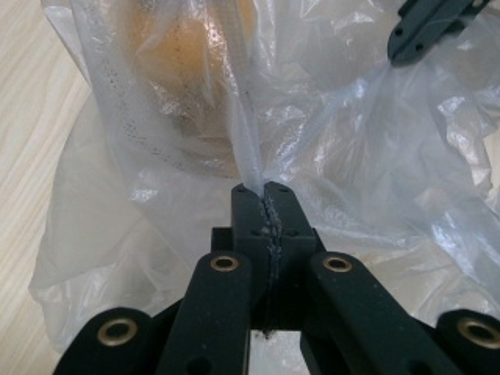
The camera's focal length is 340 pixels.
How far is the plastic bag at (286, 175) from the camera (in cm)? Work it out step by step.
Actual size ≈ 31.4 cm
Edges: (58, 170), (487, 181)
Size in pixels = sqrt((487 - 58)^2 + (181 - 170)^2) = 429 px
Distance from the camera = focal length * actual size / size in pixels = 340 * 31.4 / 429 = 24.9 cm
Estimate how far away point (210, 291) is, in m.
0.06
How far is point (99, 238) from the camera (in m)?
0.24
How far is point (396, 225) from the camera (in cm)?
22.2
